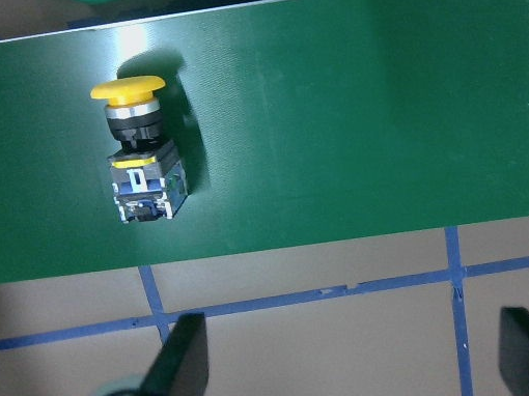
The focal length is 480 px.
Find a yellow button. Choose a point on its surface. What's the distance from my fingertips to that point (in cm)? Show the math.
Where the fingertips would meet: at (349, 320), depth: about 16.0 cm
Yellow button: at (131, 90), depth: about 25.5 cm
Forward = object depth - fingertip depth = 25.5 - 16.0 = 9.5 cm
Right of the fingertips: about -10.9 cm
Down from the fingertips: about -8.8 cm
Straight-line distance = sqrt(forward^2 + right^2 + down^2) = sqrt(9.5^2 + (-10.9)^2 + (-8.8)^2) = 16.9 cm
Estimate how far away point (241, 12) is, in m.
0.270
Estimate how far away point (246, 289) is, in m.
0.395
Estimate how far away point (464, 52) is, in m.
0.274
